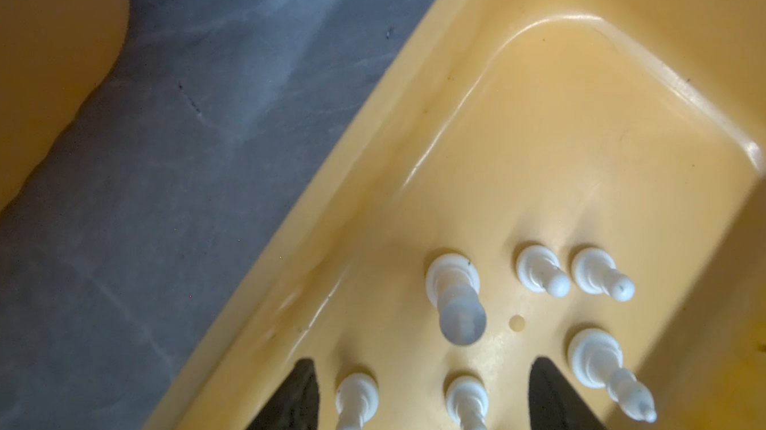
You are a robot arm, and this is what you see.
The yellow tray at (684, 80) doesn't move. Which way, right or left, does the white pawn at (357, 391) need to travel in the image to reach it?
Answer: right
To land on the white pawn, should the yellow tray at (684, 80) move up or down on screen?
Answer: down
